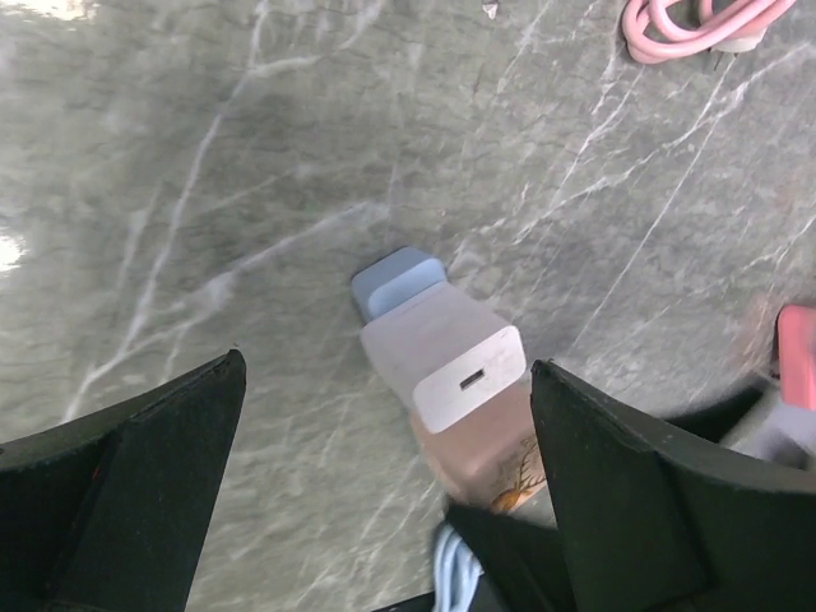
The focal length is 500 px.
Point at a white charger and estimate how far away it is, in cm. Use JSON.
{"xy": [446, 358], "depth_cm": 20.5}
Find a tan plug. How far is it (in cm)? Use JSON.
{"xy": [491, 446], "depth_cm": 23.7}
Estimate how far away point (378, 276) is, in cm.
25.4
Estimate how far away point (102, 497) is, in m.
0.082
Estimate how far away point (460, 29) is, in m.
0.236
